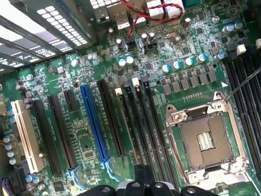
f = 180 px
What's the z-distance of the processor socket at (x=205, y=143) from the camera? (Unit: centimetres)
21 centimetres

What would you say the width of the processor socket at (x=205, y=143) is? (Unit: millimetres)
78 millimetres

